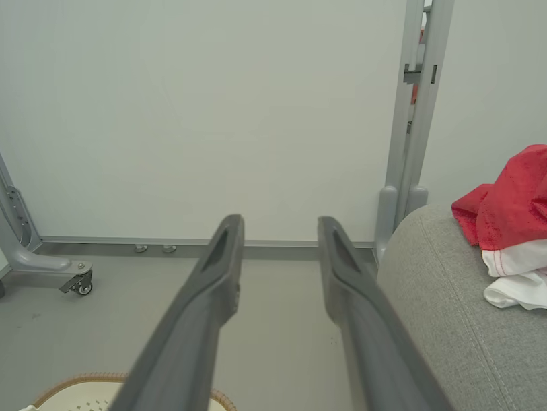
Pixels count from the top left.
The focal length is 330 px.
Q1. between the spot at (234, 193) and the spot at (463, 89) which is further from camera
A1. the spot at (234, 193)

Q2. between the spot at (30, 367) and the spot at (107, 254) which is further from camera
A2. the spot at (107, 254)

Q3. between the spot at (4, 93) and the spot at (221, 410) which is further from camera
A3. the spot at (4, 93)

Q4. how far away is the spot at (351, 50) from the camera in this shot
A4. 0.617 m

